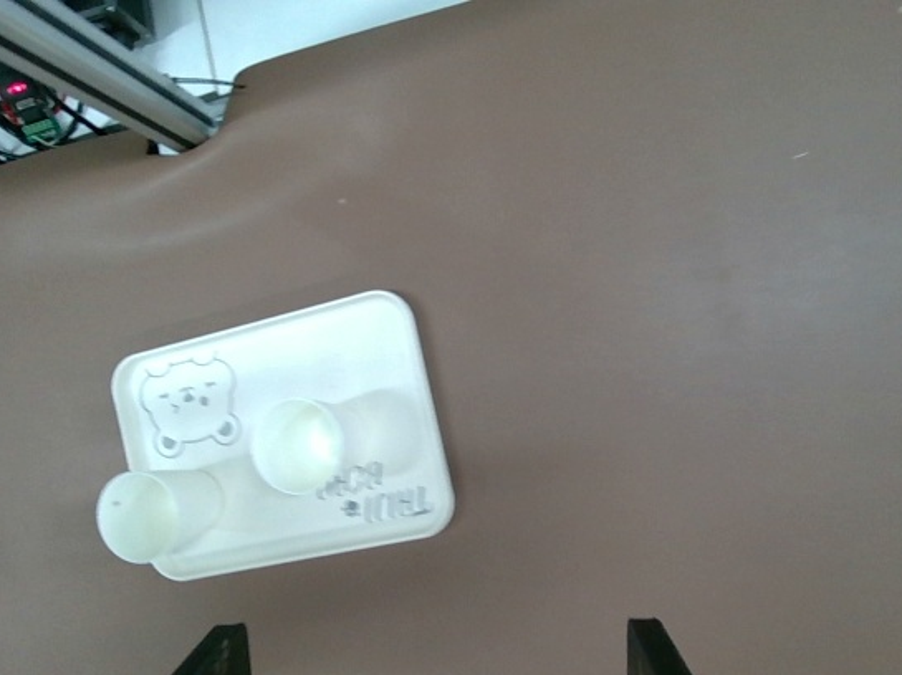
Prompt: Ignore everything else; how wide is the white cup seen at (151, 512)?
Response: Close to 66 millimetres.

